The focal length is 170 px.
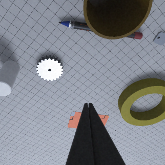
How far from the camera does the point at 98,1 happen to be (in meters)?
0.229

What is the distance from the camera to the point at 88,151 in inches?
3.61

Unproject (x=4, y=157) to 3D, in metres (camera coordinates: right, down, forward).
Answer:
(-0.211, 0.202, 0.454)

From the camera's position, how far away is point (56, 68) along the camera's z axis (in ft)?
0.925

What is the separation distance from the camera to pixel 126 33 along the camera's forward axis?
0.573 ft

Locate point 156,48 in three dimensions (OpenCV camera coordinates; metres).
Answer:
(0.126, -0.058, 0.288)

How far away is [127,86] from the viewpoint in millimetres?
334

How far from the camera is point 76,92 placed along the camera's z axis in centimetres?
33.2

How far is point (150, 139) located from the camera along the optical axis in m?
0.453

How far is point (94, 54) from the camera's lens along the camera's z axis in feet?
0.933

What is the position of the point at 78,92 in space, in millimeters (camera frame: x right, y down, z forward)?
(-8, 18, 333)

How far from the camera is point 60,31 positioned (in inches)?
10.03
